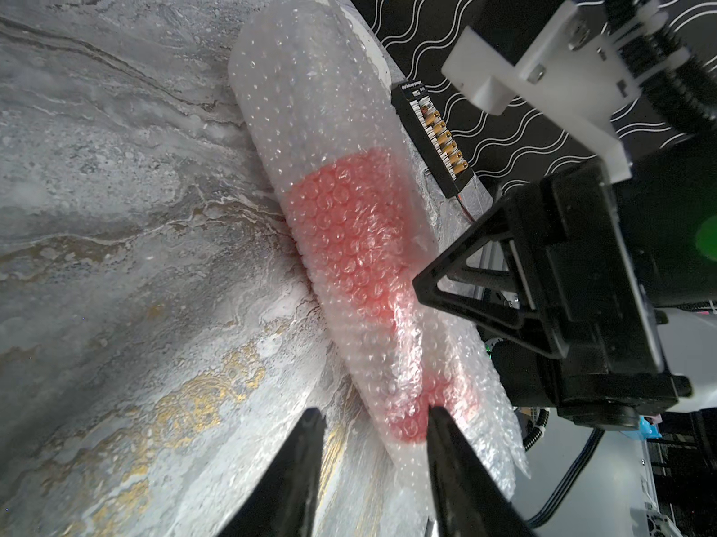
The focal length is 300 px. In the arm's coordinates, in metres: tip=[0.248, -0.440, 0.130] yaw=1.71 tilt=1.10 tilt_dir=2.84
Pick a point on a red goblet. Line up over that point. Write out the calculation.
Red goblet: at (350, 224)
Where the gripper would land: (252, 426)
Gap right in the picture ≈ 0.015 m
Gap up in the picture ≈ 0.100 m
Picture right, in the arm's axes = (cos(yaw), sin(yaw)) = (cos(1.71), sin(1.71)) = (-0.139, 0.990)
Picture up, in the arm's axes = (-sin(yaw), cos(yaw)) = (-0.990, -0.139)
Move = gap right × picture right + gap up × picture up = 0.015 × (-0.139, 0.990) + 0.100 × (-0.990, -0.139) = (-0.101, 0.001) m
New position = tip + move = (0.248, -0.440) + (-0.101, 0.001) = (0.147, -0.439) m
Distance to move = √((-0.101)² + 0.001²) = 0.101 m
Lined up already (within 0.02 m)? 0.101 ≥ 0.02, so no
